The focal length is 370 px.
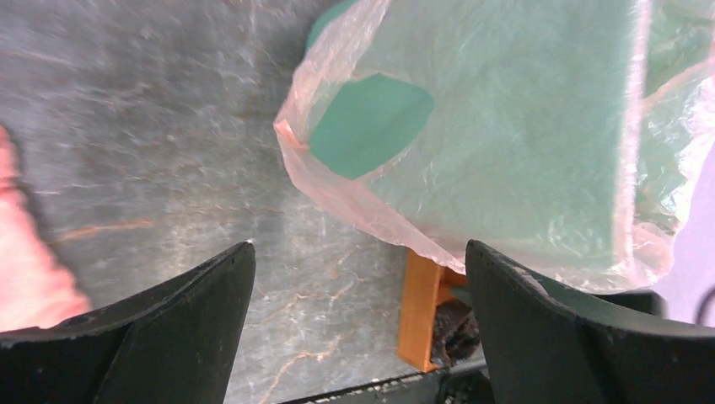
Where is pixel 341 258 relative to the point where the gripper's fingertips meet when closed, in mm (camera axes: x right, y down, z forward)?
(-22, 42, 248)

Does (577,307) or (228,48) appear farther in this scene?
(228,48)

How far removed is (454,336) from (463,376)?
0.171 metres

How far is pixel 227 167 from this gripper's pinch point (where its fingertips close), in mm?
192

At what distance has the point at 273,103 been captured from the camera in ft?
1.049

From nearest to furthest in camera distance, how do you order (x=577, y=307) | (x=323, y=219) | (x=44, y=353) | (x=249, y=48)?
(x=44, y=353) < (x=577, y=307) < (x=249, y=48) < (x=323, y=219)

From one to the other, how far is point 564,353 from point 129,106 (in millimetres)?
283

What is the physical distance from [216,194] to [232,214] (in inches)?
0.85

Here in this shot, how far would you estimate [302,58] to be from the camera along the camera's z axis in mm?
333

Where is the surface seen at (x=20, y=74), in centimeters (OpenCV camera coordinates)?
(-19.9, -7.5, 21.0)

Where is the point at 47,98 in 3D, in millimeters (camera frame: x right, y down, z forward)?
(-191, -63, 219)

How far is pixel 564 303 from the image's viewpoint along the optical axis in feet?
0.270

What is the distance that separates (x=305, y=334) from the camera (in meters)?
0.377

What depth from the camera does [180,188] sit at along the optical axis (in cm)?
27.7

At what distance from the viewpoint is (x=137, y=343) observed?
0.233 feet

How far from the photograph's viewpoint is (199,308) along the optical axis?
3.83 inches

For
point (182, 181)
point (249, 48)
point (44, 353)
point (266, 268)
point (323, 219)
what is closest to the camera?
point (44, 353)

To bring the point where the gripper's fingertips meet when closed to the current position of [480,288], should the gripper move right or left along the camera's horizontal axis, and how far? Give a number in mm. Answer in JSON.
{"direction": "right", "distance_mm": 44}

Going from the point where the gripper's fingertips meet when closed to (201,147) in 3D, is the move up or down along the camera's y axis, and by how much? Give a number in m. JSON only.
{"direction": "up", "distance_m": 0.062}

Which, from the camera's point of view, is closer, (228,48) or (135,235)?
(135,235)

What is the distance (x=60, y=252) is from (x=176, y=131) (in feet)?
0.358

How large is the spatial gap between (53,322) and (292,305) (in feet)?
0.620

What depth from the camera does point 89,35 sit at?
0.228m

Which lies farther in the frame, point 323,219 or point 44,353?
point 323,219

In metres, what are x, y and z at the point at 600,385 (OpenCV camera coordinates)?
(0.042, 0.033, 0.064)

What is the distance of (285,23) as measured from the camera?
1.041 ft

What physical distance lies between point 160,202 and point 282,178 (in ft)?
0.341
